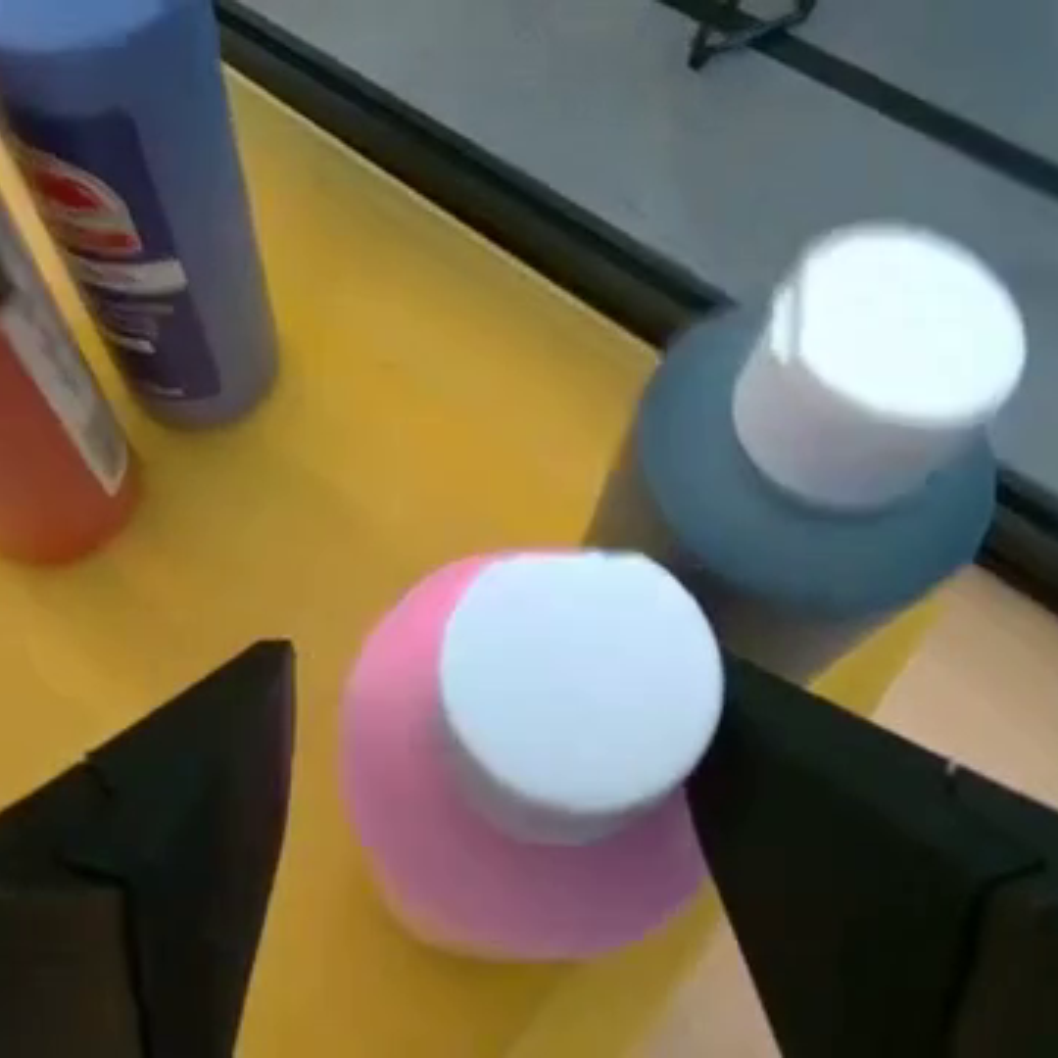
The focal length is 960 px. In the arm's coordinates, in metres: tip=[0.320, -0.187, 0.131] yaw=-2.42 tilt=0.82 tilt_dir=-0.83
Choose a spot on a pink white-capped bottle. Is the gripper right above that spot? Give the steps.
Pink white-capped bottle: at (542, 706)
Spot straight below the gripper: (496, 684)
Offset right in the picture ≈ 0.003 m
Offset up in the picture ≈ -0.008 m
Picture right, in the arm's axes = (cos(yaw), sin(yaw)) = (cos(-2.42), sin(-2.42)) = (-0.751, -0.661)
Picture up, in the arm's axes = (-sin(yaw), cos(yaw)) = (0.661, -0.751)
Move = offset right × picture right + offset up × picture up = 0.003 × (-0.751, -0.661) + (-0.008) × (0.661, -0.751) = (-0.008, 0.004) m
Target = tip + move = (0.320, -0.187) + (-0.008, 0.004) = (0.312, -0.183) m
Length of the move = √((-0.008)² + 0.004²) = 0.009 m
Lined up (within 0.02 m)? 0.009 < 0.02, so yes
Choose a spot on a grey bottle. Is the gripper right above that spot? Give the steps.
Grey bottle: at (850, 442)
Spot straight below the gripper: (496, 684)
Offset right in the picture ≈ 0.042 m
Offset up in the picture ≈ 0.025 m
Picture right, in the arm's axes = (cos(yaw), sin(yaw)) = (cos(-2.42), sin(-2.42)) = (-0.751, -0.661)
Picture up, in the arm's axes = (-sin(yaw), cos(yaw)) = (0.661, -0.751)
Move = offset right × picture right + offset up × picture up = 0.042 × (-0.751, -0.661) + 0.025 × (0.661, -0.751) = (-0.015, -0.047) m
Target = tip + move = (0.320, -0.187) + (-0.015, -0.047) = (0.305, -0.234) m
Length of the move = √((-0.015)² + (-0.047)²) = 0.049 m
Lined up (within 0.02 m)? 0.049 ≥ 0.02, so no
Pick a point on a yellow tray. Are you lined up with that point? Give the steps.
Yellow tray: at (348, 442)
Spot straight below the gripper: (496, 684)
Offset right in the picture ≈ -0.031 m
Offset up in the picture ≈ 0.118 m
Picture right, in the arm's axes = (cos(yaw), sin(yaw)) = (cos(-2.42), sin(-2.42)) = (-0.751, -0.661)
Picture up, in the arm's axes = (-sin(yaw), cos(yaw)) = (0.661, -0.751)
Move = offset right × picture right + offset up × picture up = -0.031 × (-0.751, -0.661) + 0.118 × (0.661, -0.751) = (0.101, -0.068) m
Target = tip + move = (0.320, -0.187) + (0.101, -0.068) = (0.421, -0.255) m
Length of the move = √(0.101² + (-0.068)²) = 0.122 m
Lined up (within 0.02 m)? 0.122 ≥ 0.02, so no
